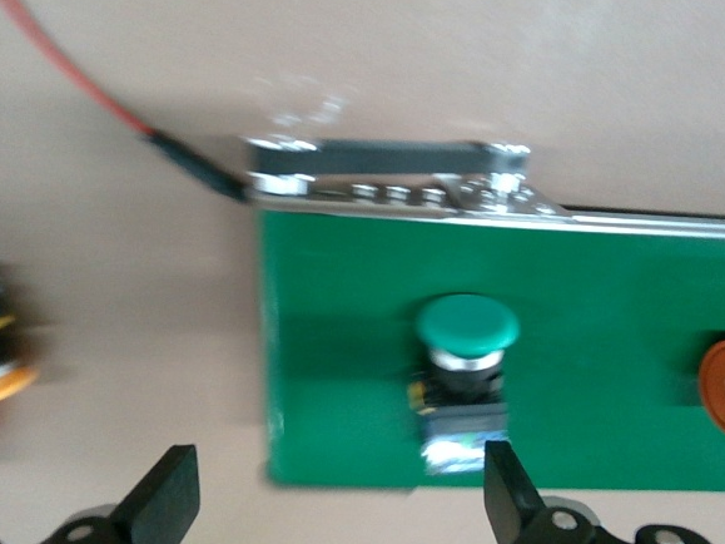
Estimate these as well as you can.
- Which is nearest the camera out of the spot at <243, 530> and the green-capped button @ <463, 371>?
= green-capped button @ <463, 371>
- What depth does the camera see the spot at <253, 324> at in mm? Number only.
= 295
- I'm wondering how far the green-capped button @ <463, 371> is from the spot at <14, 74>. In mm, please. Number only.
= 255
- What distance is the spot at <14, 74> from the camera at in mm? Number only.
= 236
- Let me check the distance from the spot at <343, 461> to the spot at <579, 459>. In mm, please. Number only.
= 123
- Is the spot at <105, 250> or the spot at <465, 371> the nearer one?
= spot at <465, 371>
- is the camera less than 190 millimetres away from the spot at <579, 459>
= No.
- Please report the distance between the lens and the spot at <343, 461>. In mm, please. Number only.
= 249
